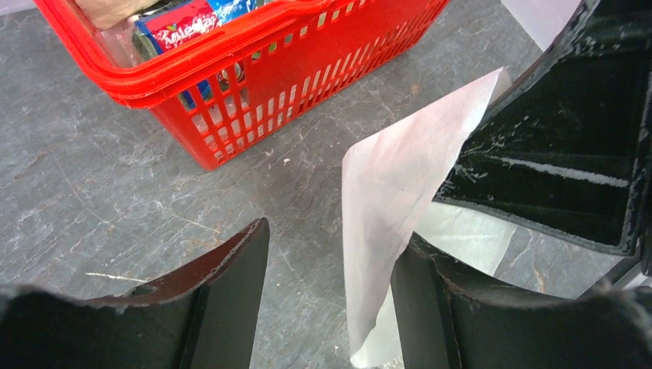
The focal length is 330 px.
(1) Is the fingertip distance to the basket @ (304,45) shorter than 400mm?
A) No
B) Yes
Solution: B)
